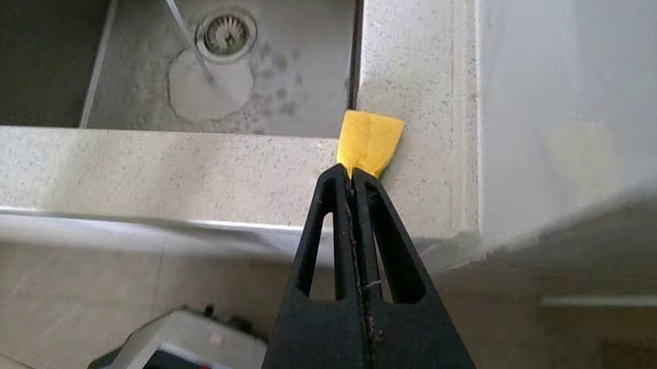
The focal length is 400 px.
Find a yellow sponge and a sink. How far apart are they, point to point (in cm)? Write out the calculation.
Yellow sponge: at (368, 142), depth ≈ 42.2 cm
Sink: at (34, 52), depth ≈ 62.8 cm
Difference in the image plane ≈ 52.6 cm
Depth difference = 62.8 - 42.2 = 20.6 cm
Straight-line distance = √(difference in the image plane² + depth difference²) = √(52.6² + 20.6²) = 56.5 cm
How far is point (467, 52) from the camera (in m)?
0.432
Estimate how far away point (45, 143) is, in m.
0.484
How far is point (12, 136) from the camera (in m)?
0.490
